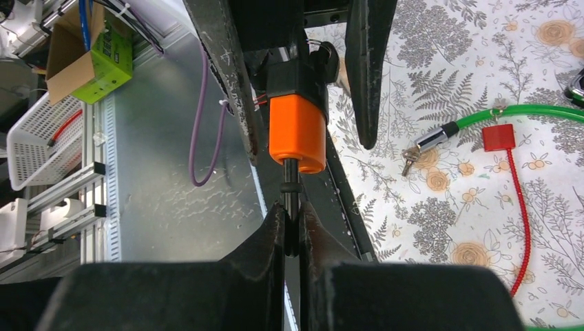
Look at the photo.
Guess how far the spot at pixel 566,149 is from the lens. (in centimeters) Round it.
36
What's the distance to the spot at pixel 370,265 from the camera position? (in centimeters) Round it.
3
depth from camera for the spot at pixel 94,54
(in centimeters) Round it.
66
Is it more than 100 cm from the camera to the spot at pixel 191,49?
no
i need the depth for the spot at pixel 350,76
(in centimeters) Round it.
15
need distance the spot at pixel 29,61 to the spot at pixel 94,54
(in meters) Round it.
0.77
